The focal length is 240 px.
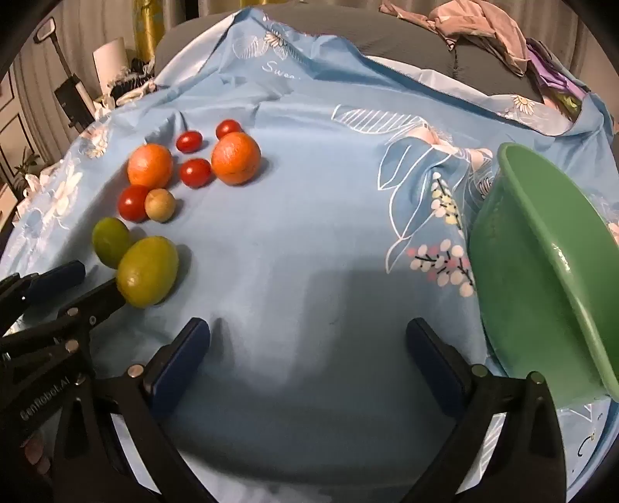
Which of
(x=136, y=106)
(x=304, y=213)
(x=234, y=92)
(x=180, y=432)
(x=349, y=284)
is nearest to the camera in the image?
(x=180, y=432)

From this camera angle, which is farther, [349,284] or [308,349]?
[349,284]

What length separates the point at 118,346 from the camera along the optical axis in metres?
0.101

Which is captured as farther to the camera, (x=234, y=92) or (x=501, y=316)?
(x=234, y=92)

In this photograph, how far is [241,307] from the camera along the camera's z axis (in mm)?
123

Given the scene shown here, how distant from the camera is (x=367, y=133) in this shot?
0.700ft

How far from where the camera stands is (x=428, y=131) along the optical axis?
19.4 cm

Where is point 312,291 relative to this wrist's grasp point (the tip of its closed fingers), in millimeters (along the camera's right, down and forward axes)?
(0, -16, 2)

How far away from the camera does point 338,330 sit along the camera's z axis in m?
0.118

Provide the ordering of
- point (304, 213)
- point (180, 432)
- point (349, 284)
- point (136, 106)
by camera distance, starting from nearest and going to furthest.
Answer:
1. point (180, 432)
2. point (349, 284)
3. point (304, 213)
4. point (136, 106)

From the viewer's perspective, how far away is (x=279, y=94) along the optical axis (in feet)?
0.909

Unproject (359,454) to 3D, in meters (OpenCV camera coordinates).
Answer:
(0.022, 0.091, 0.077)

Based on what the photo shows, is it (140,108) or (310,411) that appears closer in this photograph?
(310,411)

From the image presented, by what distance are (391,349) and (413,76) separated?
1.609 feet

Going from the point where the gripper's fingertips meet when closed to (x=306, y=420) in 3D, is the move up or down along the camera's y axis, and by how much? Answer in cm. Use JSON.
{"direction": "down", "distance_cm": 3.9}

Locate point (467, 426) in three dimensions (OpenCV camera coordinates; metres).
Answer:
(0.042, 0.046, 0.040)

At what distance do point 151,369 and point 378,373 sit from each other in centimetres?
10.0

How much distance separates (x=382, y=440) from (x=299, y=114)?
0.888 feet

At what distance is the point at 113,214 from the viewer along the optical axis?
0.504ft

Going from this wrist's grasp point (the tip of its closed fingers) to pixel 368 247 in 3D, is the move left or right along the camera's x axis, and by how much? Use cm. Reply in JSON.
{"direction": "right", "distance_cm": 3.6}

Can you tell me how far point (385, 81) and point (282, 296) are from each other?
18.74 inches

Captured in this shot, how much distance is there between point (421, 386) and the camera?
0.097 meters

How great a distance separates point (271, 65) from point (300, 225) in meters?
0.439

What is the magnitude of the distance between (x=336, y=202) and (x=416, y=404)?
0.466 ft

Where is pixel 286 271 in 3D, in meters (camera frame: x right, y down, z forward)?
(-0.014, 0.010, 0.138)

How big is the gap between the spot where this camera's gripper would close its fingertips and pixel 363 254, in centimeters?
5.1

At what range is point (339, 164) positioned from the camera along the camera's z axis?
20.0 centimetres
